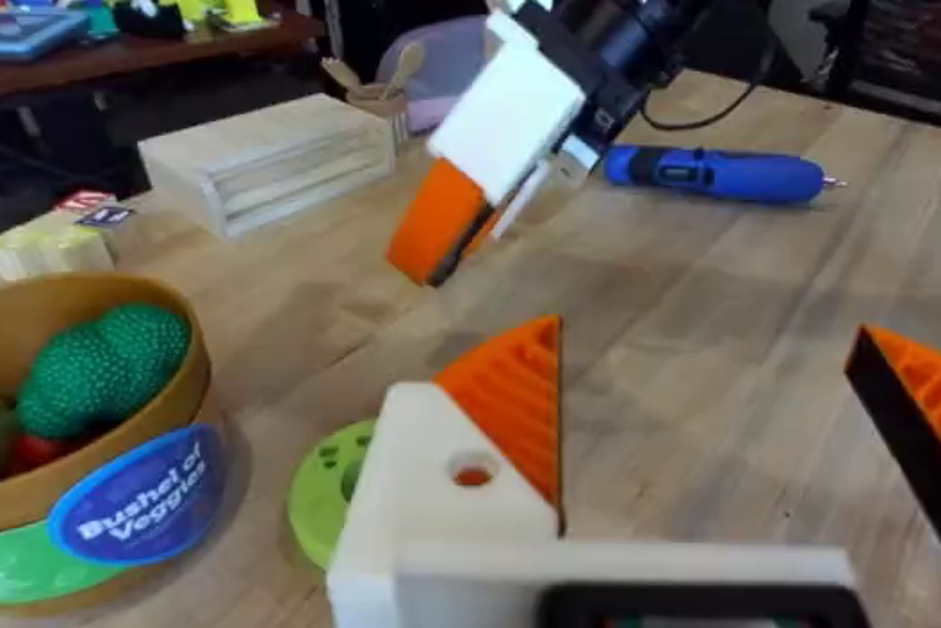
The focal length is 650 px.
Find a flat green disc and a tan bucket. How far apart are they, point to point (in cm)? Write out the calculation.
Flat green disc: at (328, 495), depth ≈ 31.8 cm
Tan bucket: at (132, 505), depth ≈ 26.1 cm
Gap in the image plane ≈ 6.1 cm
Depth gap = 31.8 − 26.1 = 5.7 cm
Total distance = √(gap in the image plane² + depth gap²) = √(6.1² + 5.7²) = 8.3 cm
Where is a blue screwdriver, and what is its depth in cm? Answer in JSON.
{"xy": [710, 170], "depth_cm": 61.4}
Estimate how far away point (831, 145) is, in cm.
75.8
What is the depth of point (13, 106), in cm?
121.4
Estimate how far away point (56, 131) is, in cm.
130.5
